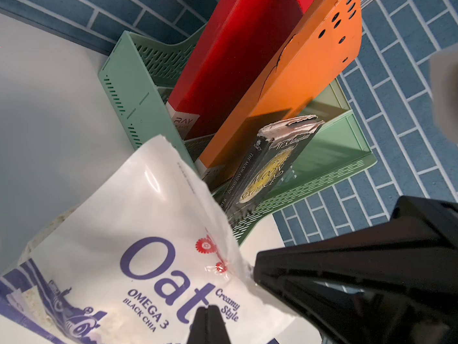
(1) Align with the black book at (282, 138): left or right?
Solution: right
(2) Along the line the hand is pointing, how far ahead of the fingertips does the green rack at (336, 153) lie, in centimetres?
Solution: 34.1 cm
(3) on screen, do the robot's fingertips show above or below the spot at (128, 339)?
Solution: above
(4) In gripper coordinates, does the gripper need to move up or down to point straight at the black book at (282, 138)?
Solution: up
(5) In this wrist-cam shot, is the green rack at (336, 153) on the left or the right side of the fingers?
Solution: right
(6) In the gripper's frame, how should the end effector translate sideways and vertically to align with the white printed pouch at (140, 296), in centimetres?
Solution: left: 3.9 cm, then down: 2.2 cm
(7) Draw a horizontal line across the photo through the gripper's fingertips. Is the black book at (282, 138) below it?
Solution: no
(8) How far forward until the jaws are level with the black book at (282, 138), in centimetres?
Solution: 17.6 cm
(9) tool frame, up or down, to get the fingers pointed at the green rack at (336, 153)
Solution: down
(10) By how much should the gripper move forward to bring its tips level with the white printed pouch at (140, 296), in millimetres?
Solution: 23 mm
